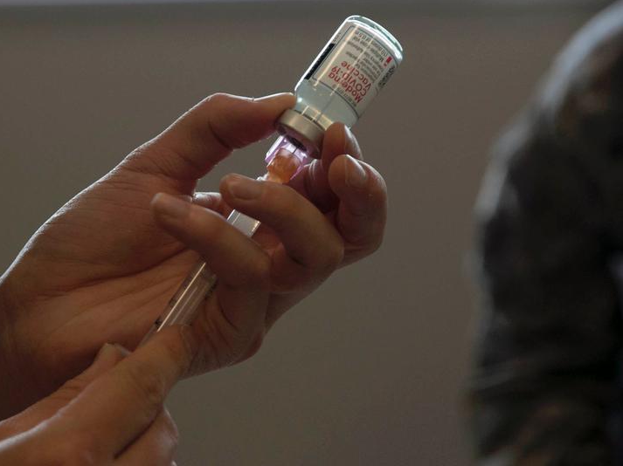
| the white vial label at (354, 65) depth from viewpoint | 473 mm |
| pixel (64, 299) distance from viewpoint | 567 mm |
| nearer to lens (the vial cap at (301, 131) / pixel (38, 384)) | the vial cap at (301, 131) |
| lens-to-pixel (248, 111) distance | 518 mm |
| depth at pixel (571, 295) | 313 mm |
